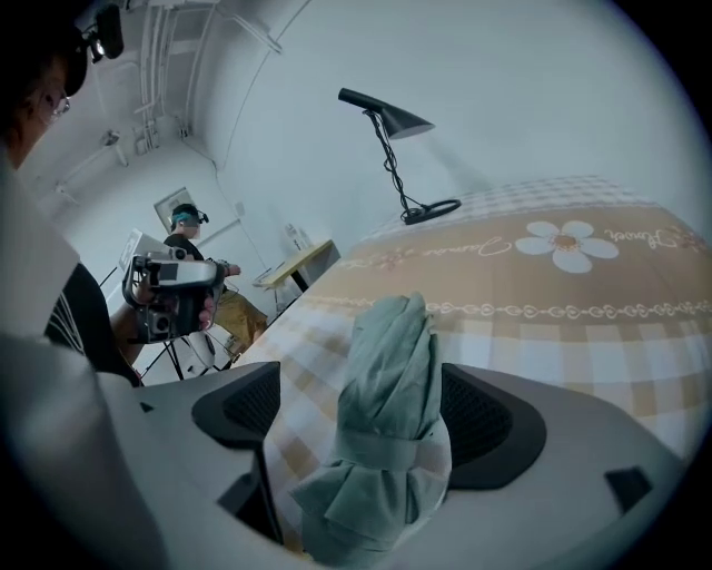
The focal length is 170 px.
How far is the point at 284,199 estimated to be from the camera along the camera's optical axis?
4.383 ft

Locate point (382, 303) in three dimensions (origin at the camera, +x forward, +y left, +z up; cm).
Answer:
(17.7, -3.1, -2.3)

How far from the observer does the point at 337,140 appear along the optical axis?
31.21 inches

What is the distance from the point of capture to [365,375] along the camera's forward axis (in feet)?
0.373

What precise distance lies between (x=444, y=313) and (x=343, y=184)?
102.9cm

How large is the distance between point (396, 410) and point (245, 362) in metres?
0.387

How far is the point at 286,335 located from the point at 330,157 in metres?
1.034

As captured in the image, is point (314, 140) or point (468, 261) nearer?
point (468, 261)

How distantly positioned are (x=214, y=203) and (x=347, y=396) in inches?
104.53

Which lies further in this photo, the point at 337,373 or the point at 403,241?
the point at 403,241

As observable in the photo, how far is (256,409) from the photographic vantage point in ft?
0.182

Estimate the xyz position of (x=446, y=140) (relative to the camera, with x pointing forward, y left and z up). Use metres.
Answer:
(0.527, -0.396, 0.599)

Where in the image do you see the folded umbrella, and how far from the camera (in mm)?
[389, 384], 106 mm

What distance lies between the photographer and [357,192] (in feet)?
3.127

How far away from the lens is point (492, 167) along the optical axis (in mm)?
485

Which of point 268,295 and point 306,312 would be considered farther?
point 268,295

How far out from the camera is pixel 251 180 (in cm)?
139.7

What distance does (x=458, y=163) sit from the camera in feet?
1.835
